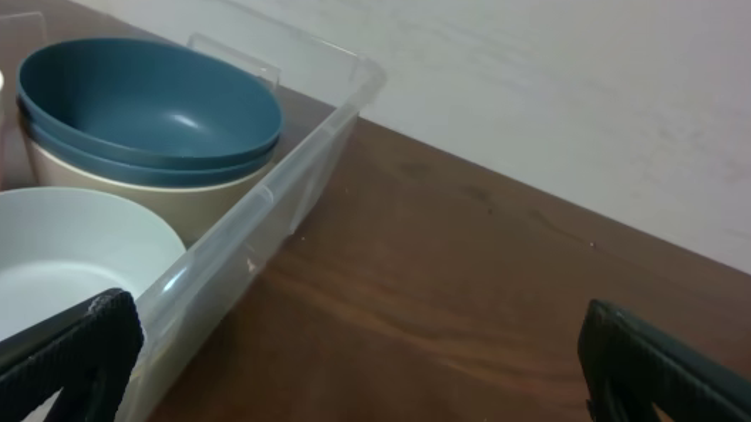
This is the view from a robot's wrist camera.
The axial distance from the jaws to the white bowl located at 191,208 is 17cm.
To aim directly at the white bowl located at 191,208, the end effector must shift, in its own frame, down.
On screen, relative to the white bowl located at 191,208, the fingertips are lower.
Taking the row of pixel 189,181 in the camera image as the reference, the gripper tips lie below it.
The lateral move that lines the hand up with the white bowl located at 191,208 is 10cm to the left.
